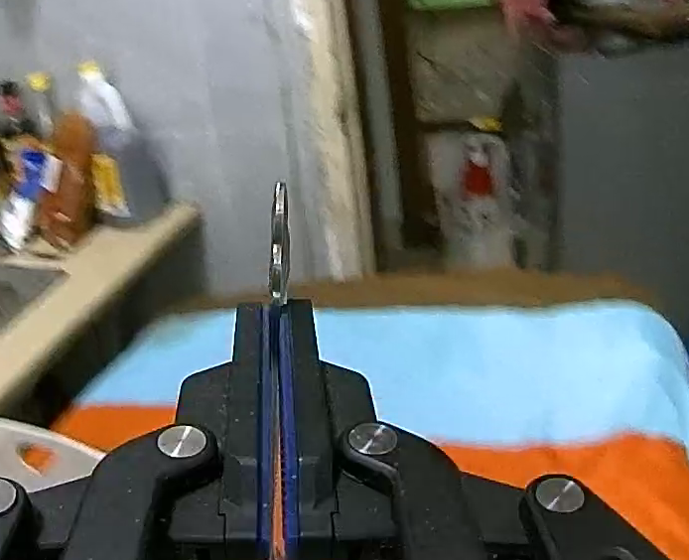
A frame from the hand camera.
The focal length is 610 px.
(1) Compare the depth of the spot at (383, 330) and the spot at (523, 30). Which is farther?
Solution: The spot at (523, 30)
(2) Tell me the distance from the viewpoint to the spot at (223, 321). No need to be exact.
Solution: 63 cm
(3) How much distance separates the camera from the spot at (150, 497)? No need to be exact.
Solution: 7 cm
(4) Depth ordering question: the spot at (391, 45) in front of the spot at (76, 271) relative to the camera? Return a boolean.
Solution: False
